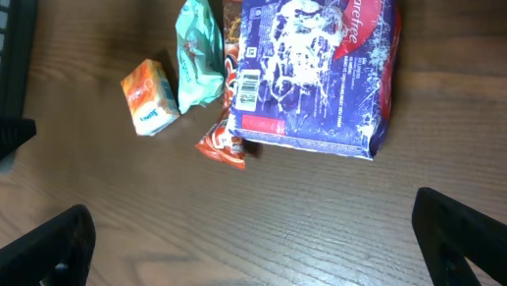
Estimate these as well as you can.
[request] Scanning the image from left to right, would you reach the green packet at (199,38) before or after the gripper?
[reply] before
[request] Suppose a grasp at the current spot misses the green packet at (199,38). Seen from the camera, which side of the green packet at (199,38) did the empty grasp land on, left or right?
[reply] right
